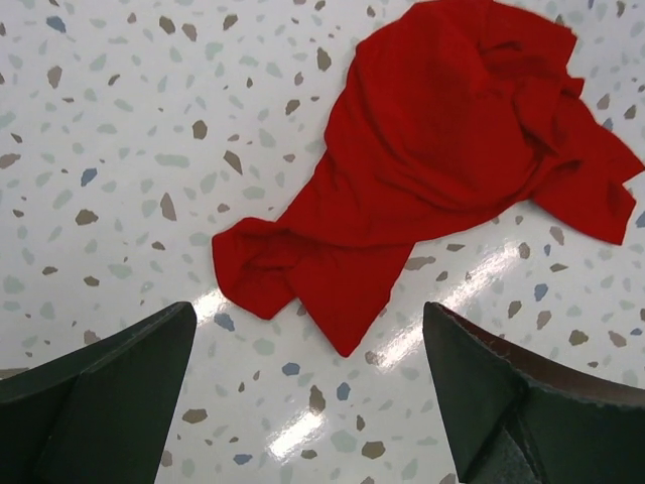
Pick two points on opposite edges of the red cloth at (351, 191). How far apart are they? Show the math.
Physical size ~ 37.1 cm
Edges: (213, 249), (578, 99)
Size in pixels = sqrt((578 - 213)**2 + (249 - 99)**2) = 395 px
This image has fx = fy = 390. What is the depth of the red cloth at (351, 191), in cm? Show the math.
Distance from the camera = focal length * physical size / size in pixels = 390 * 37.1 / 395 = 36.6 cm
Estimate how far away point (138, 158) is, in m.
0.364
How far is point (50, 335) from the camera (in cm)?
34.1
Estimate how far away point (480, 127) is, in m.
0.330
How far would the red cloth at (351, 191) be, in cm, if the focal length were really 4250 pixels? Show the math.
Distance from the camera = focal length * physical size / size in pixels = 4250 * 37.1 / 395 = 399.2 cm
